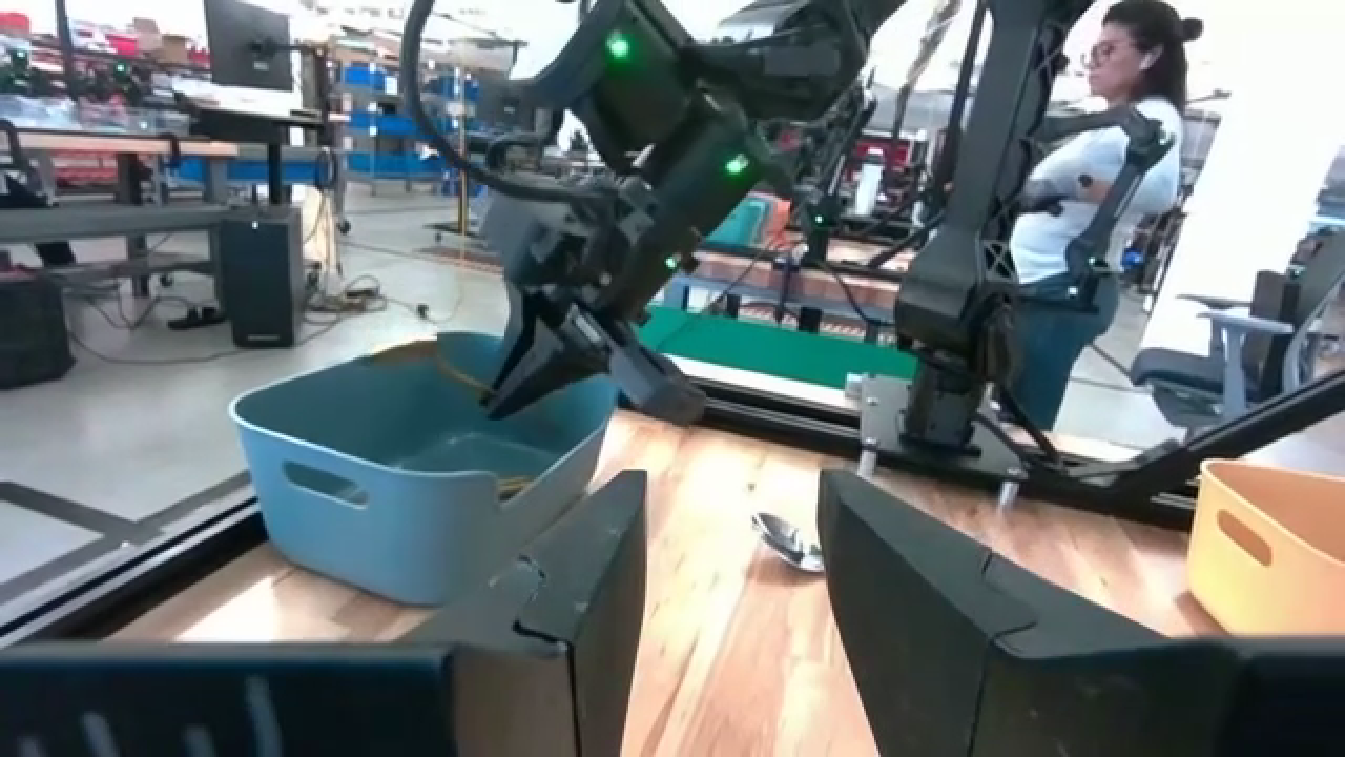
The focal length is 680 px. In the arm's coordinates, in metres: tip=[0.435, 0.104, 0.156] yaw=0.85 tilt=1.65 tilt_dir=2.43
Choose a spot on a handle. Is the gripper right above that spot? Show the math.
Handle: at (1240, 533)
Where the gripper would land: below the picture
Gap right in the picture: about 0.311 m
Gap up in the picture: about 0.232 m
Picture right, in the arm's axes = (cos(yaw), sin(yaw)) = (cos(0.85), sin(0.85)) = (0.660, 0.751)
Picture up, in the arm's axes = (-sin(yaw), cos(yaw)) = (-0.751, 0.660)
Move = gap right * picture right + gap up * picture up = 0.311 * (0.660, 0.751) + 0.232 * (-0.751, 0.660) = (0.031, 0.387) m
Goal = tip + move = (0.435, 0.104) + (0.031, 0.387) = (0.466, 0.491) m
Length of the move = sqrt(0.031^2 + 0.387^2) = 0.388 m
Lined up (within 0.02 m)? 0.388 >= 0.02, so no
